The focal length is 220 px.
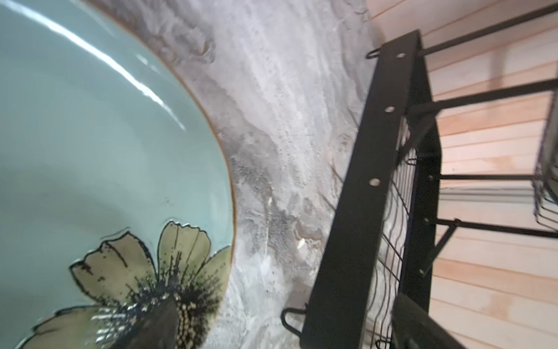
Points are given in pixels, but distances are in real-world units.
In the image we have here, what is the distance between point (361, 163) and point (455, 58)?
0.355 metres

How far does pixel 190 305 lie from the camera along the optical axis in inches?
4.87

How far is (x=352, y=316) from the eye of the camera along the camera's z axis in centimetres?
15.6

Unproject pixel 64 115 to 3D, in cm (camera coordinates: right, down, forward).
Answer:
(-9.6, -2.5, 10.1)

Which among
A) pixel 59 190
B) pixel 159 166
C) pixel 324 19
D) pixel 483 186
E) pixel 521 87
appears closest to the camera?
pixel 59 190

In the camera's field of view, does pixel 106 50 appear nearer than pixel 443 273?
Yes

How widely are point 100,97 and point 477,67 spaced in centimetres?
57.3

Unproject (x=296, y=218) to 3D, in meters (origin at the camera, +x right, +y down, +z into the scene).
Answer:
(0.018, 0.043, 0.219)

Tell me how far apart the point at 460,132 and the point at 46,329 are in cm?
73.4

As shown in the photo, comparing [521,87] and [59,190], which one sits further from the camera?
[521,87]

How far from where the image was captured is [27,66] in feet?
0.305

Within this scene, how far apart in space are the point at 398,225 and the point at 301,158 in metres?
0.299

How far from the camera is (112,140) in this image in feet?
0.366

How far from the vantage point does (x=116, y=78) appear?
0.110 meters

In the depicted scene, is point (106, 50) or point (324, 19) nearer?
point (106, 50)

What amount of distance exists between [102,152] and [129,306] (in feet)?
0.243

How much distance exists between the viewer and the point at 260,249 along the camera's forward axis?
0.603ft

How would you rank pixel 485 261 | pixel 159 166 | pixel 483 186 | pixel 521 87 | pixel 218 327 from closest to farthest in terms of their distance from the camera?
1. pixel 159 166
2. pixel 218 327
3. pixel 521 87
4. pixel 485 261
5. pixel 483 186

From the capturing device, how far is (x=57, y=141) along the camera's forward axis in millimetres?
99

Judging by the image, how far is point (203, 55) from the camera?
15.5 centimetres

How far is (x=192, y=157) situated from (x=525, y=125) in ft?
2.274

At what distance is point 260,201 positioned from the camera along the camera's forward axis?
7.29 inches

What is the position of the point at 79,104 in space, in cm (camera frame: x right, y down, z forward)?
(-9.2, -3.0, 10.3)
